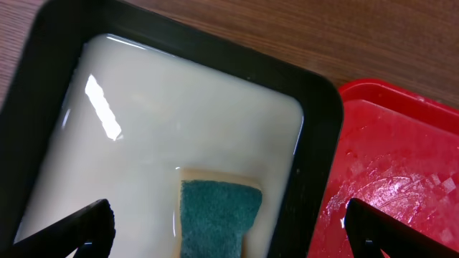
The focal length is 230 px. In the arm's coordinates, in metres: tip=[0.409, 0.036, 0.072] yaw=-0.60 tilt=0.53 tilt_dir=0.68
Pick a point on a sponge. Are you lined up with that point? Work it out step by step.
Sponge: pixel (220, 196)
Spot straight below the gripper: (215, 187)
Offset right in the picture ≈ 0.003 m
Offset up in the picture ≈ -0.005 m
Picture right, in the arm's axes = (cos(yaw), sin(yaw)) = (cos(-0.60), sin(-0.60)) = (0.825, -0.565)
Picture up, in the arm's axes = (-sin(yaw), cos(yaw)) = (0.565, 0.825)
Move = offset right × picture right + offset up × picture up = 0.003 × (0.825, -0.565) + (-0.005) × (0.565, 0.825) = (0.000, -0.006) m
New position = tip + move = (0.409, 0.036) + (0.000, -0.006) = (0.409, 0.030) m
Length of the move = √(0.000² + (-0.006)²) = 0.006 m
Lined up (within 0.02 m)? 0.006 < 0.02, so yes
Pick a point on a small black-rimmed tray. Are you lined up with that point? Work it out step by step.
Small black-rimmed tray: pixel (169, 84)
Spot straight below the gripper: (215, 187)
Offset right in the picture ≈ -0.031 m
Offset up in the picture ≈ 0.070 m
Picture right, in the arm's axes = (cos(yaw), sin(yaw)) = (cos(-0.60), sin(-0.60)) = (0.825, -0.565)
Picture up, in the arm's axes = (-sin(yaw), cos(yaw)) = (0.565, 0.825)
Move = offset right × picture right + offset up × picture up = -0.031 × (0.825, -0.565) + 0.070 × (0.565, 0.825) = (0.014, 0.075) m
New position = tip + move = (0.409, 0.036) + (0.014, 0.075) = (0.423, 0.111) m
Length of the move = √(0.014² + 0.075²) = 0.076 m
Lined up (within 0.02 m)? 0.076 ≥ 0.02, so no
